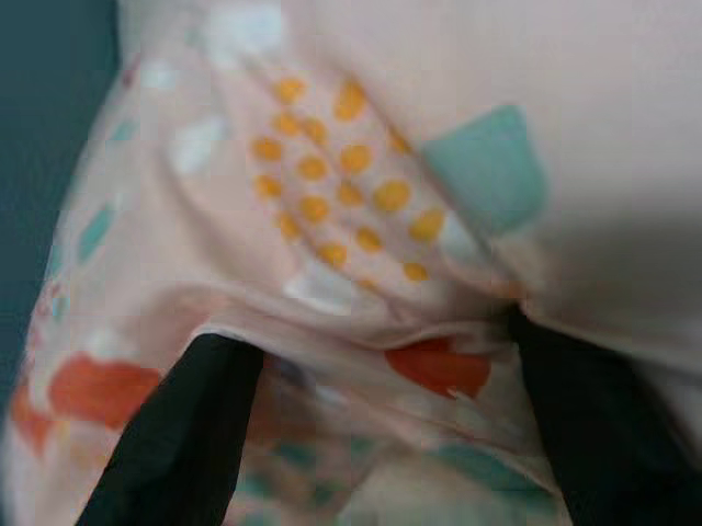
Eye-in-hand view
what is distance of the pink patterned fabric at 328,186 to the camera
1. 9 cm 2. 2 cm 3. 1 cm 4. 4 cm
1
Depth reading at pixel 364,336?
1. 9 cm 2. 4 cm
1
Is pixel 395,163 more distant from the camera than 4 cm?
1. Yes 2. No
1
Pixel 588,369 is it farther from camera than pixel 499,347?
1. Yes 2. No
2
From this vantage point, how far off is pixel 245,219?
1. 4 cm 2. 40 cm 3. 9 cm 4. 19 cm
3
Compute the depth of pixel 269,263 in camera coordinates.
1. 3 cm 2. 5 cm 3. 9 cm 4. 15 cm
3
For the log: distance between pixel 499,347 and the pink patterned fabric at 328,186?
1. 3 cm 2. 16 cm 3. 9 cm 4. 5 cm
4
